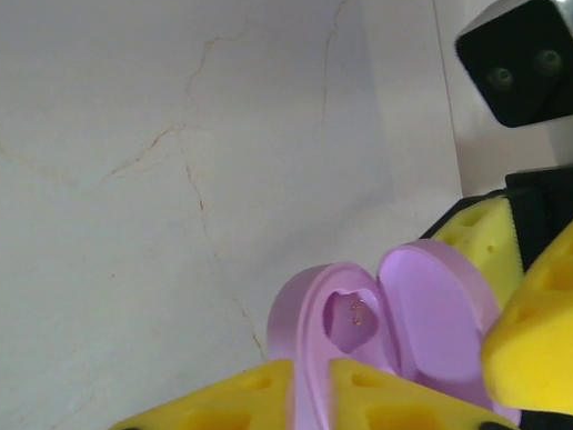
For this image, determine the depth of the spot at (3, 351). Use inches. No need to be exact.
5
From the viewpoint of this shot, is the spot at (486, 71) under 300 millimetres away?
yes
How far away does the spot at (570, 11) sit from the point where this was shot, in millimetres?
120
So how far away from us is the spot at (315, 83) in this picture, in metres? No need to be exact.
0.28
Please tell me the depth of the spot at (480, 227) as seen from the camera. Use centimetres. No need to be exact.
14
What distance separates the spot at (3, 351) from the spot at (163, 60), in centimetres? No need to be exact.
12
